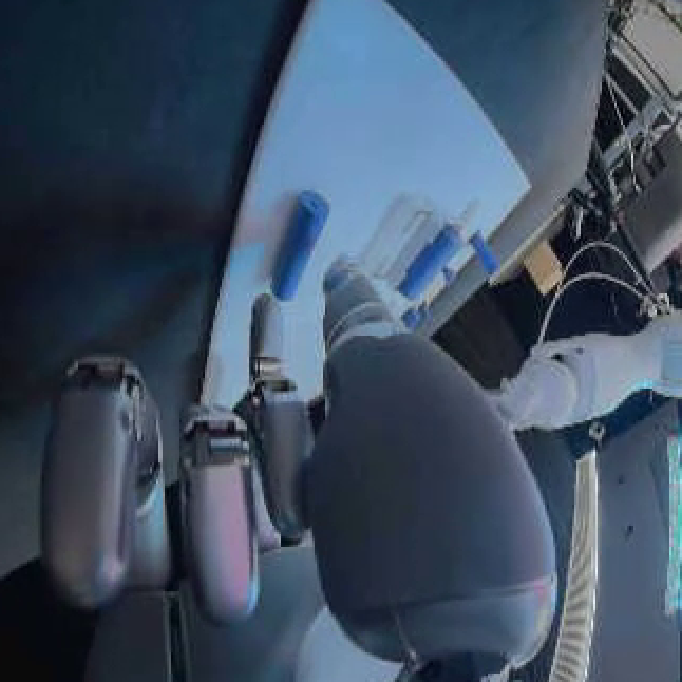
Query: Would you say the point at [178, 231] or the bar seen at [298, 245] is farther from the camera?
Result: the bar seen at [298, 245]
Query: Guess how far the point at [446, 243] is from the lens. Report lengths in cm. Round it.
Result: approximately 20 centimetres
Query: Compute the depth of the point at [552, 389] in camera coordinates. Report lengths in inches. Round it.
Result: approximately 14 inches
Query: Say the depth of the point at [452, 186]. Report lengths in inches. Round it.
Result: approximately 8 inches
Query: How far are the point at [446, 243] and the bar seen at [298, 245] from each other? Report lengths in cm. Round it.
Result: approximately 12 centimetres
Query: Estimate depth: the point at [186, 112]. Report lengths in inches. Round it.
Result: approximately 3 inches
